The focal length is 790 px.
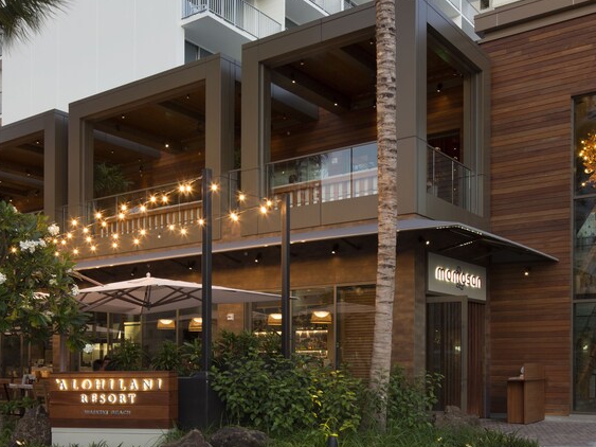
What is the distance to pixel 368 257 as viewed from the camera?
1466cm

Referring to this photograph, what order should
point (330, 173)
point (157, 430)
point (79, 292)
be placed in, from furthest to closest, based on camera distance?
point (330, 173) → point (79, 292) → point (157, 430)

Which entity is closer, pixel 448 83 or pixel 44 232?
pixel 44 232

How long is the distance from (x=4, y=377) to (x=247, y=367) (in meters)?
12.4

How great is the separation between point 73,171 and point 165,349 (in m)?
9.32

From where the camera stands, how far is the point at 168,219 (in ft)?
60.9

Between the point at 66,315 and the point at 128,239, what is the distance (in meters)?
7.61

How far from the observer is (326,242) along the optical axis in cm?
1480

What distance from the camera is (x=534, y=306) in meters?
16.1

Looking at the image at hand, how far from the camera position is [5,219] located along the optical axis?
37.4 feet

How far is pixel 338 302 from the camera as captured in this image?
15007 mm

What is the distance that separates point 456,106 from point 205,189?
357 inches

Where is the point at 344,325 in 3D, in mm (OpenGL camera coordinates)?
(871, -1902, -14872)

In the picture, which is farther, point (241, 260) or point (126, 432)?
point (241, 260)

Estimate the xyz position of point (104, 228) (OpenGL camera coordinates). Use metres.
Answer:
(-4.80, -0.11, -19.78)

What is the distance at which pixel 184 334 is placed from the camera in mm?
17697

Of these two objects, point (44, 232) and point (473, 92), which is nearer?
point (44, 232)

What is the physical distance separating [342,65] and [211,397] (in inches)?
353

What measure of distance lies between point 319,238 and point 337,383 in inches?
146

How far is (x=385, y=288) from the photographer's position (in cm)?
1086

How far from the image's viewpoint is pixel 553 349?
51.8 feet

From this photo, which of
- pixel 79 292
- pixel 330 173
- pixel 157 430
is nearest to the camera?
pixel 157 430

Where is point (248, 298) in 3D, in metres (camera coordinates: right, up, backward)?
(-0.84, -1.27, -13.57)
